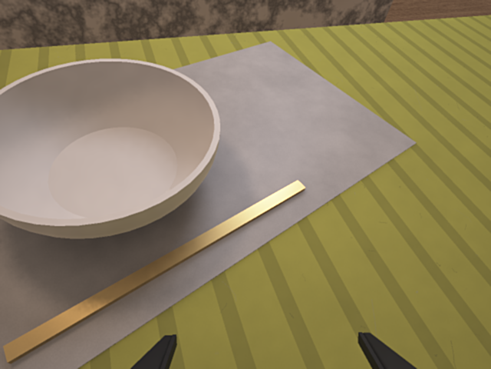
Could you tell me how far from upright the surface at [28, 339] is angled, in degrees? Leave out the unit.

90

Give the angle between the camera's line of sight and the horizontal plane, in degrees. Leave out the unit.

51

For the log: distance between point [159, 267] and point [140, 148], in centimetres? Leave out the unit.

12

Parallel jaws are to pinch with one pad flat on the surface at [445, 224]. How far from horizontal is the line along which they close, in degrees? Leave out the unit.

90

